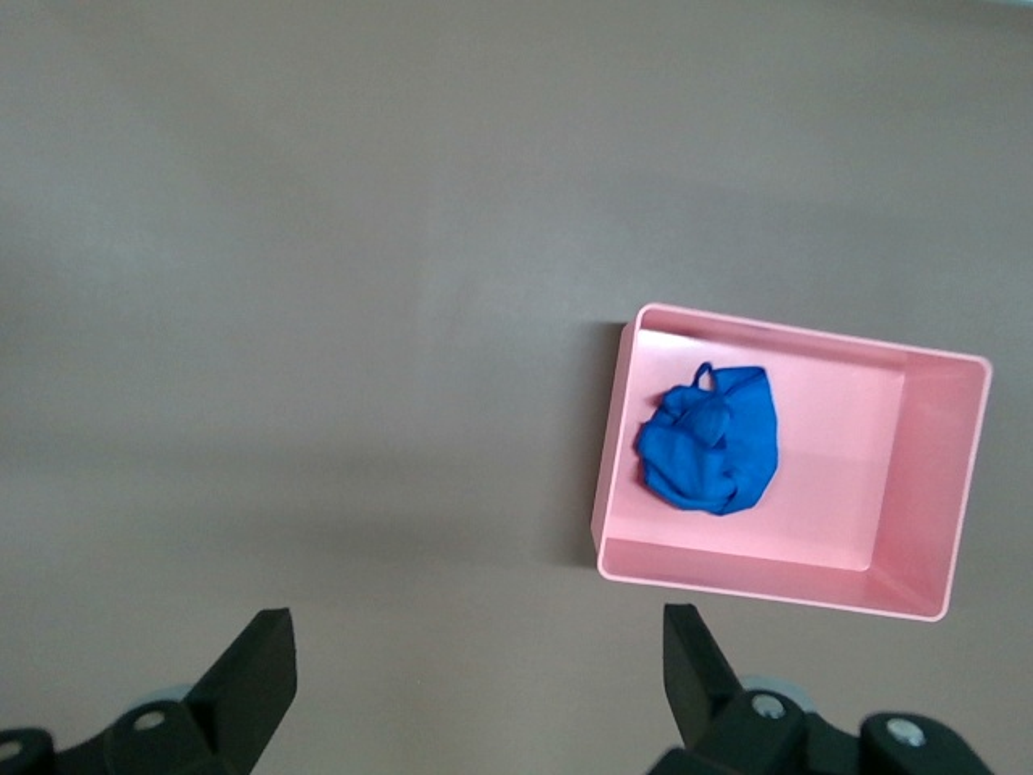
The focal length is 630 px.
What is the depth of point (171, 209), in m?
0.61
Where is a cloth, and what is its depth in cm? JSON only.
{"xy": [707, 444], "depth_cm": 60.2}
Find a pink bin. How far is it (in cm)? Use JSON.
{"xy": [851, 528], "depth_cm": 65.7}
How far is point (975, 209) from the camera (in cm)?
64.1
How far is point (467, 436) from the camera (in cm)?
63.6
